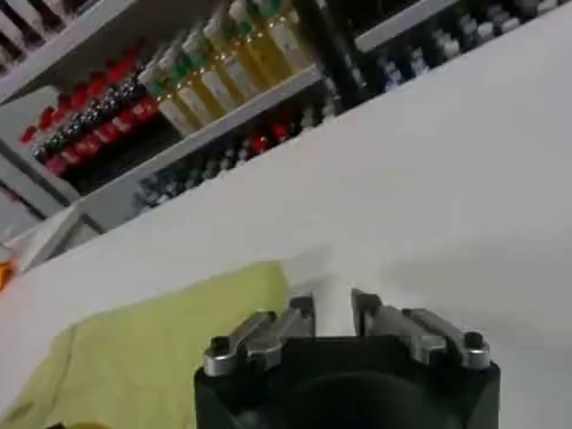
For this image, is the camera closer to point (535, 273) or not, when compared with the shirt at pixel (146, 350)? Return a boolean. True
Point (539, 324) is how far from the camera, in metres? 0.182 metres.
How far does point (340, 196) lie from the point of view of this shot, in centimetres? 36.4 centimetres.
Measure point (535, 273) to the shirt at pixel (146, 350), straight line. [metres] 0.323 metres.
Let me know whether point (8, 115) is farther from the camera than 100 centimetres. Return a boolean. True
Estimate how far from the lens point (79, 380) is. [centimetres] 38.6 centimetres.
